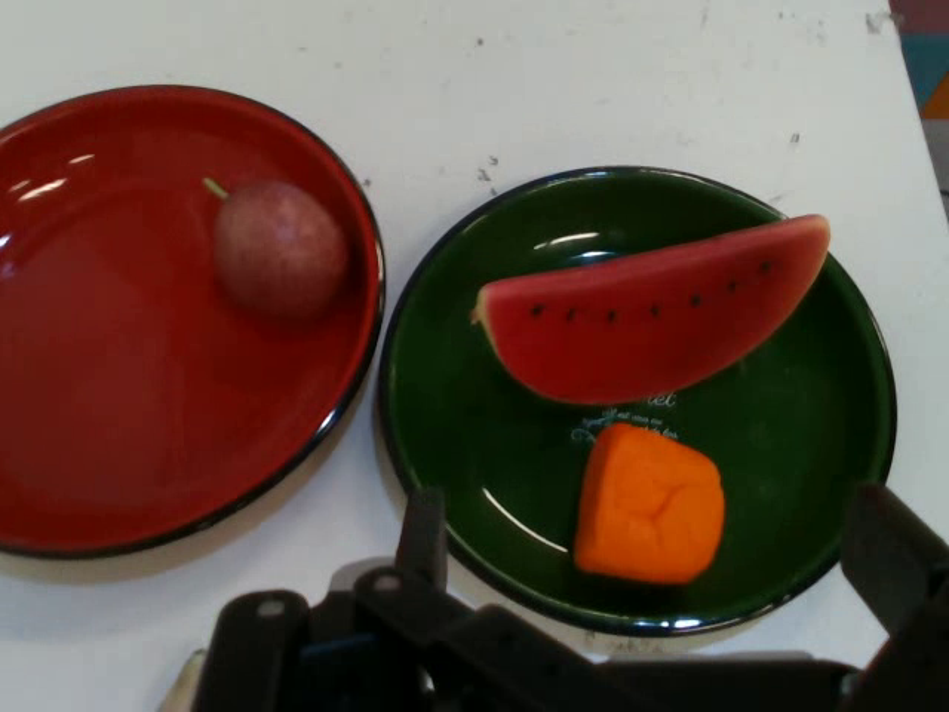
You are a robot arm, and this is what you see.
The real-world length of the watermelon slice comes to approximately 140mm.
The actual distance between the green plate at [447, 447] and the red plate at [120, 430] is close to 154mm.
